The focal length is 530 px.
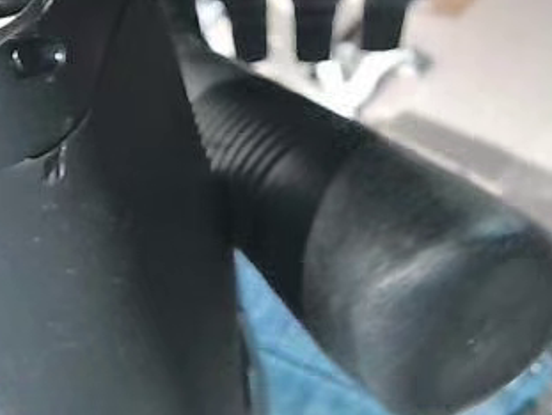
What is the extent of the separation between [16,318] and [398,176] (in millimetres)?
52

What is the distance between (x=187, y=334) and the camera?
0.07 meters

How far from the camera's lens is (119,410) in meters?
0.07

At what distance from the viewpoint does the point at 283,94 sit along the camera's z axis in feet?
0.32

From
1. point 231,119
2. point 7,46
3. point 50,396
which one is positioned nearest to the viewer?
point 7,46

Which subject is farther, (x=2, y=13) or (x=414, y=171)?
(x=414, y=171)

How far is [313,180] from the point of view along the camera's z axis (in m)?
0.08

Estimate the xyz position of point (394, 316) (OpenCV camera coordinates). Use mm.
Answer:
(15, 13, 71)

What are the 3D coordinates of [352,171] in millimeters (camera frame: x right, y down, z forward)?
(11, -6, 80)

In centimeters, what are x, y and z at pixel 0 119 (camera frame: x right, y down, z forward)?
(-2.7, -0.8, 5.0)

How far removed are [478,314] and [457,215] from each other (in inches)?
0.52

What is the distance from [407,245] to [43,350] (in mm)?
46

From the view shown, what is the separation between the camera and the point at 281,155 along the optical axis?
8.5 cm

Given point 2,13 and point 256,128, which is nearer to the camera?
point 2,13

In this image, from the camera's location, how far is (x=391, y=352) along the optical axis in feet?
0.24

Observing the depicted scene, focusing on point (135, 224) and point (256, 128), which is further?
point (256, 128)

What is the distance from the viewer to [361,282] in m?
0.07

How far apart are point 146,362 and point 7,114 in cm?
3.6

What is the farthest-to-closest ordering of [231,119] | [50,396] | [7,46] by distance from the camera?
1. [231,119]
2. [50,396]
3. [7,46]

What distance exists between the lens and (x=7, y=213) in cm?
5.5

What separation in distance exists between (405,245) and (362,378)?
20 millimetres

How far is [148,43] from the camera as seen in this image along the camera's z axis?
0.204ft

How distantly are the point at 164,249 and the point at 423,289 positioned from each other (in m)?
0.03
